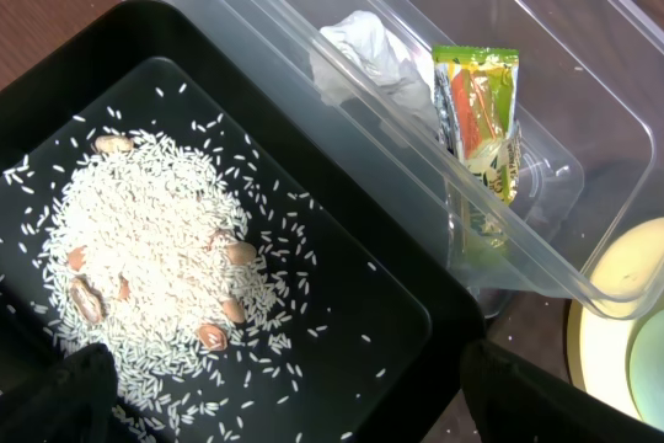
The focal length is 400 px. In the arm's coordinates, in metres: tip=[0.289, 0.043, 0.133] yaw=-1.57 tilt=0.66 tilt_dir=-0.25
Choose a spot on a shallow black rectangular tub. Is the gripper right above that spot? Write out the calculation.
Shallow black rectangular tub: at (142, 51)
Going straight down, the gripper lands at: (237, 323)
Offset right in the image ≈ -0.063 m
Offset up in the image ≈ 0.159 m
Image right, in the arm's axes = (cos(yaw), sin(yaw)) = (cos(-1.57), sin(-1.57)) = (0.001, -1.000)
Image up, in the arm's axes = (-sin(yaw), cos(yaw)) = (1.000, 0.001)
Move = offset right × image right + offset up × image up = -0.063 × (0.001, -1.000) + 0.159 × (1.000, 0.001) = (0.159, 0.063) m
New position = tip + move = (0.289, 0.043) + (0.159, 0.063) = (0.448, 0.106) m
Distance to move = √(0.159² + 0.063²) = 0.171 m
Lined up (within 0.02 m)? 0.171 ≥ 0.02, so no
